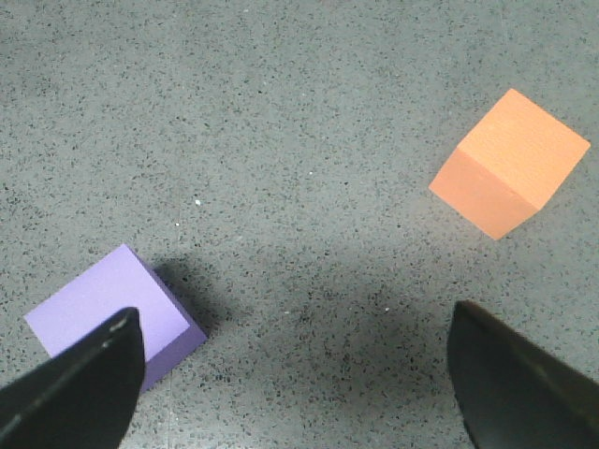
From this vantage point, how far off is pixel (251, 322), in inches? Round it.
About 12 in

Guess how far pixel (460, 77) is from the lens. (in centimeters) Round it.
About 37 cm

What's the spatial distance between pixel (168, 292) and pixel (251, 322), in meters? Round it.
About 0.06 m

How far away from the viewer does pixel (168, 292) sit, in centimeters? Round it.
About 27 cm

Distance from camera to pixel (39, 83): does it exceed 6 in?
Yes

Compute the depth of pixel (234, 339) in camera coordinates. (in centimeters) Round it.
About 29 cm

